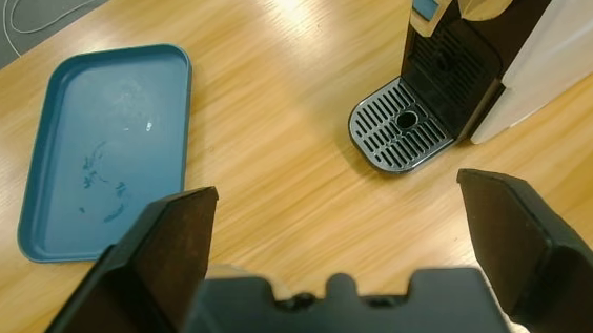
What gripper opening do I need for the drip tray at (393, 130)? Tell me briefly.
Best guess: 7.3 cm.

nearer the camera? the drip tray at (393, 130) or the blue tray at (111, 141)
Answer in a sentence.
Pretty sure it's the drip tray.

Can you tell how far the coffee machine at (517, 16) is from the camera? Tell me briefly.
About 16.1 cm from the camera.

